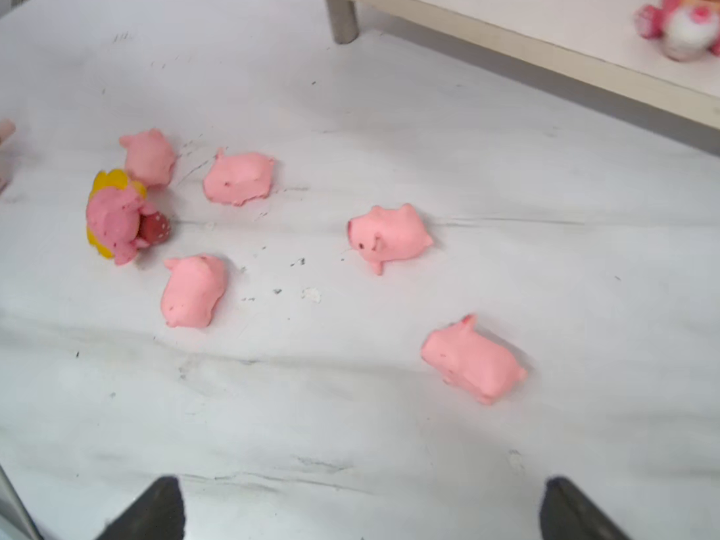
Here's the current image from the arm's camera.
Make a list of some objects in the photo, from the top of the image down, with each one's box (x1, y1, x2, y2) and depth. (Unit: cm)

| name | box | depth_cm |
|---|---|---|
| pink plastic toy | [119, 129, 177, 187] | 32.2 |
| pink plastic toy | [203, 150, 274, 206] | 29.3 |
| pink and yellow figurine | [86, 169, 170, 266] | 27.8 |
| pink bear figurine | [86, 186, 158, 266] | 27.5 |
| pink plastic toy | [347, 204, 434, 275] | 25.1 |
| pink plastic toy | [160, 255, 227, 328] | 25.9 |
| pink plastic toy | [421, 314, 527, 405] | 21.2 |

